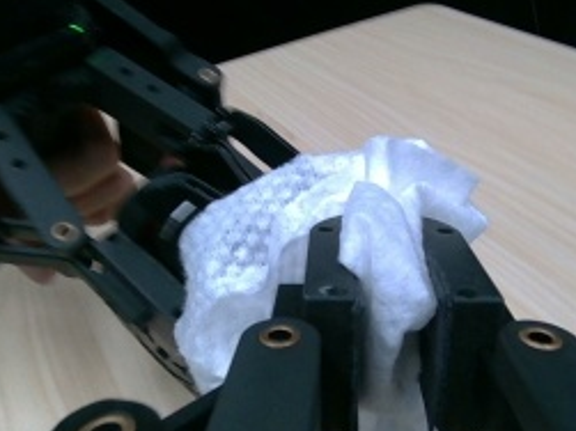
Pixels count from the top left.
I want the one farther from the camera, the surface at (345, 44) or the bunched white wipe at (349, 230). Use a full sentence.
Measured from the camera, the farther of the surface at (345, 44) and the bunched white wipe at (349, 230) is the surface at (345, 44).
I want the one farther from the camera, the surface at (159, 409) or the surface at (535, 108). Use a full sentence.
Measured from the camera, the farther of the surface at (159, 409) and the surface at (535, 108) is the surface at (535, 108).
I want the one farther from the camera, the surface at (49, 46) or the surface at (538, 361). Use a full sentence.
Measured from the camera, the farther of the surface at (49, 46) and the surface at (538, 361) is the surface at (49, 46).
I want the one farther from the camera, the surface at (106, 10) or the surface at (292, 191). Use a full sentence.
Measured from the camera, the farther of the surface at (106, 10) and the surface at (292, 191) is the surface at (106, 10).
